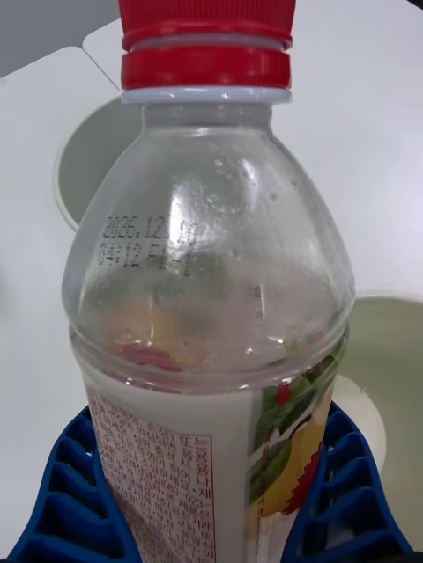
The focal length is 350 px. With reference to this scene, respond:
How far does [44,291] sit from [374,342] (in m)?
0.453

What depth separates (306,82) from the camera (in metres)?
0.645

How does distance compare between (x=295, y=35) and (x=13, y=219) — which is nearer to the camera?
(x=13, y=219)

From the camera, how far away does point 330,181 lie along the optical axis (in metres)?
0.560

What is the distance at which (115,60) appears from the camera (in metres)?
0.716

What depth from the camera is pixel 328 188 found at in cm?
55.6

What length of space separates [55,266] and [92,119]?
26.4cm

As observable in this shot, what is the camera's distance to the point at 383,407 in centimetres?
42.2

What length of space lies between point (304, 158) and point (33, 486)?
2.018ft

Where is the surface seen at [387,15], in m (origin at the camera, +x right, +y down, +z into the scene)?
(0.363, -0.545, 0.693)

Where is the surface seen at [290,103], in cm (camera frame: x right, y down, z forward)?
(15.1, -33.2, 63.0)

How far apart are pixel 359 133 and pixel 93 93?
51.1 cm

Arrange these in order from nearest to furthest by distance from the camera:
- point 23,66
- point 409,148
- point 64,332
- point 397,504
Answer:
point 397,504 < point 64,332 < point 409,148 < point 23,66

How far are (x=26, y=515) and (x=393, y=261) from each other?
0.582 m

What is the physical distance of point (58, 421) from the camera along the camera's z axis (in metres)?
0.447

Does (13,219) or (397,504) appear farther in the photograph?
(13,219)

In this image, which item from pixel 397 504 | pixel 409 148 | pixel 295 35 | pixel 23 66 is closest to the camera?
pixel 397 504

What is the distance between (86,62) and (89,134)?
49.7 cm

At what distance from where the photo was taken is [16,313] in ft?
1.674

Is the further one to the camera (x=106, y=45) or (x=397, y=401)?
(x=106, y=45)

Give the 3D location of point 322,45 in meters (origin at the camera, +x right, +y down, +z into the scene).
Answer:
(0.226, -0.475, 0.678)

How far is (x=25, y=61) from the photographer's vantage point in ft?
2.527

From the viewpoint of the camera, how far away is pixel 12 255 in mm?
550
